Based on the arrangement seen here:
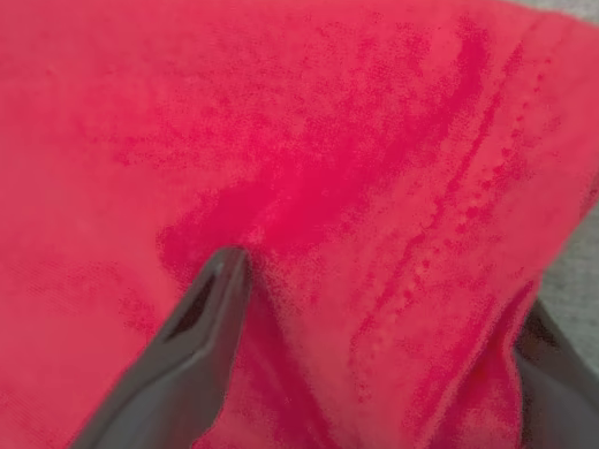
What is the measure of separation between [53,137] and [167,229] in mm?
40

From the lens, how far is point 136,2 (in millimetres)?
121

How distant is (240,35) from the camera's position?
0.108 m

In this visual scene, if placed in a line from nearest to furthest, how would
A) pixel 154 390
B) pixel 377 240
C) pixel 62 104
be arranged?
pixel 154 390
pixel 377 240
pixel 62 104

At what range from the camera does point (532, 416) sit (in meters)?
0.079

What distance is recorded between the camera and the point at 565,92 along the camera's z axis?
83 mm

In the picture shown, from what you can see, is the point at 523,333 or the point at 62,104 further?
the point at 62,104

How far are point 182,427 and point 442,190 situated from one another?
5.3 centimetres

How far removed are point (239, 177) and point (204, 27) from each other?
0.101 feet

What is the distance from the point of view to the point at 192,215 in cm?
11.8

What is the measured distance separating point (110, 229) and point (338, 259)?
57 millimetres

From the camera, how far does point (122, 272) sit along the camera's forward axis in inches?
5.16

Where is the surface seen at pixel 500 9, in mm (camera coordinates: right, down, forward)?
(32, -34, 88)

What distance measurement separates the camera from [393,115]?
0.095 m

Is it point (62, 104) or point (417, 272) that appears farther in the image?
point (62, 104)

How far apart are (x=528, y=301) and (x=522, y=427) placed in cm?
1.9

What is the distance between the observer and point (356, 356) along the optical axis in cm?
9.9

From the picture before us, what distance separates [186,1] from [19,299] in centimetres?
8.8

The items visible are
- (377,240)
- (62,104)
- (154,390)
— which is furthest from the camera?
(62,104)

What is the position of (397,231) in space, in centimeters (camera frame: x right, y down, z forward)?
(1.7, 0.1, 9.6)

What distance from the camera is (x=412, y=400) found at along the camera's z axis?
9.3 cm

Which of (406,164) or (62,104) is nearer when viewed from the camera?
(406,164)

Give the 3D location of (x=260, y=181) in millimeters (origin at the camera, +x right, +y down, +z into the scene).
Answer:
(-7, -8, 110)
